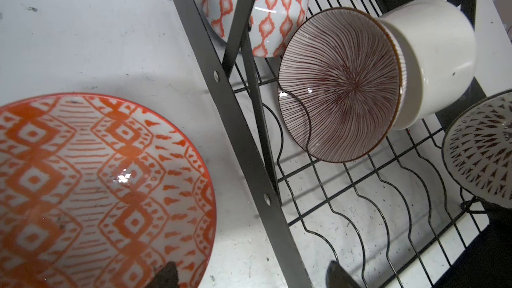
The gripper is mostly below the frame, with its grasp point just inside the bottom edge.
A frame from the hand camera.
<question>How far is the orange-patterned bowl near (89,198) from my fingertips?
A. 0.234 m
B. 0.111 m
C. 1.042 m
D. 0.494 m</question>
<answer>B</answer>
